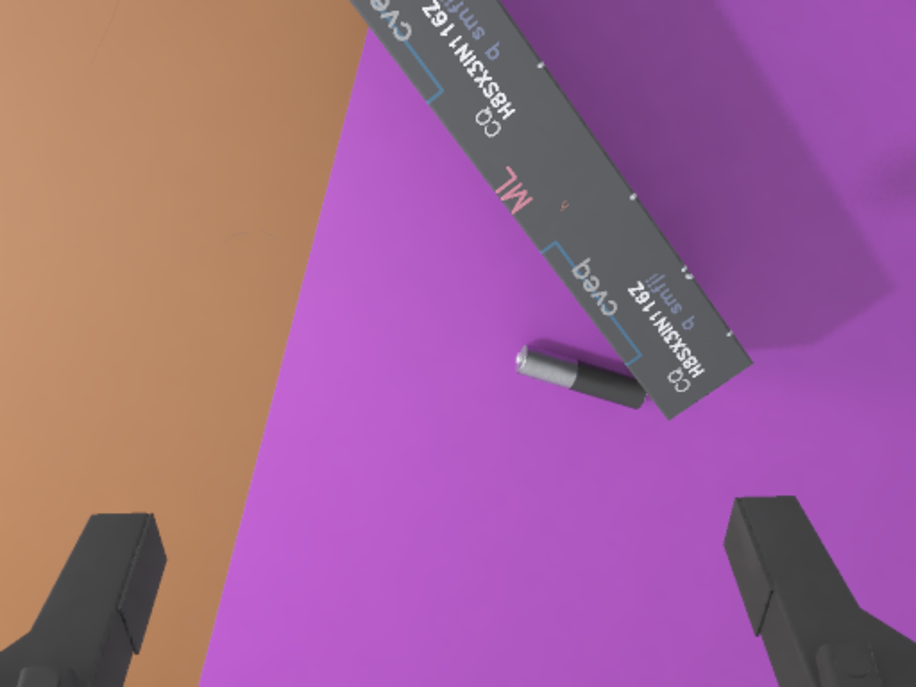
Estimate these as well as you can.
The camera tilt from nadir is 20 deg.
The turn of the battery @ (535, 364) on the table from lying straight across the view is 19 deg.
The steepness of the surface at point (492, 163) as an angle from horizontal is 0 deg.
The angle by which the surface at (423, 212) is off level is 0 deg.
